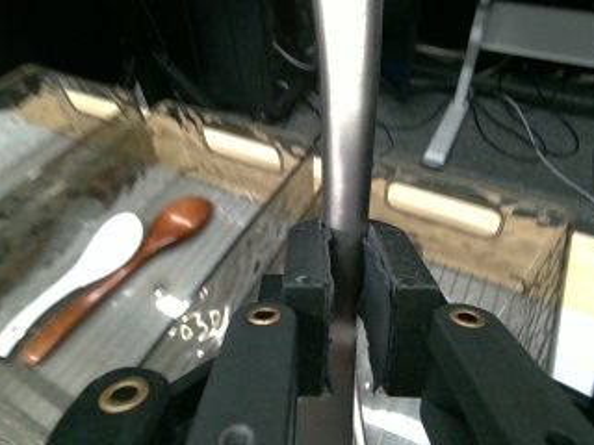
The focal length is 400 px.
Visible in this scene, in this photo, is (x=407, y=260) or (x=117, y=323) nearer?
(x=407, y=260)

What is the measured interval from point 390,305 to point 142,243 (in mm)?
297

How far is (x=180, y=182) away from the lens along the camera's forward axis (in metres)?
0.398

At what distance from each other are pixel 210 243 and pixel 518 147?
1.387m

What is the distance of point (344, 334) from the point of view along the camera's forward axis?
0.310 ft

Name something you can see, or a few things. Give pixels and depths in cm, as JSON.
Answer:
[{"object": "white spoon", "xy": [80, 273], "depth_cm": 31.4}, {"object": "utensil", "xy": [348, 112], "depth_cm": 8.8}, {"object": "brown wooden spoon", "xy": [136, 262], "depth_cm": 32.5}]

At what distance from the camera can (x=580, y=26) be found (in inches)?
48.07

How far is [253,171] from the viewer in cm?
36.5

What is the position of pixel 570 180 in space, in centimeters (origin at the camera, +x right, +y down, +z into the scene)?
(88.3, -13.5, 128.1)

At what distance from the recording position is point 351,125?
88mm

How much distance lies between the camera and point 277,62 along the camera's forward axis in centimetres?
141.9

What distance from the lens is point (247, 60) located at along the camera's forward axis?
1.347 metres

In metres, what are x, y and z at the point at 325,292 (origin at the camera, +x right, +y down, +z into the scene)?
(0.005, 0.013, 0.073)

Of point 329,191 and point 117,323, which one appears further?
point 117,323

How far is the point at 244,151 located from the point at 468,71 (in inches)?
53.49

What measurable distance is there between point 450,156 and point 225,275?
1322 millimetres

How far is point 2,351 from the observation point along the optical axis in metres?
0.282

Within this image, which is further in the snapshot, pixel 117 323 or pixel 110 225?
pixel 110 225
